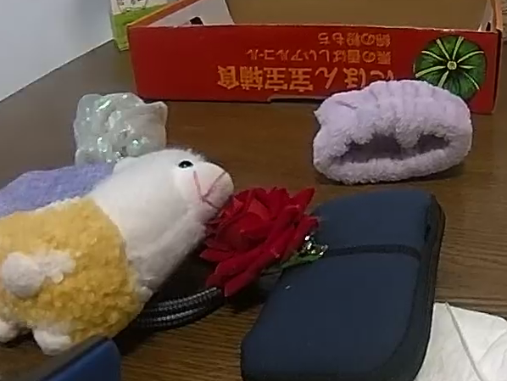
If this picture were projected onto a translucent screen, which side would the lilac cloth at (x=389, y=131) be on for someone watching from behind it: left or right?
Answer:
left
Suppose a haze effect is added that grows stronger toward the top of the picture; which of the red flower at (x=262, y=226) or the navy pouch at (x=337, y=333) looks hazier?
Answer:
the red flower
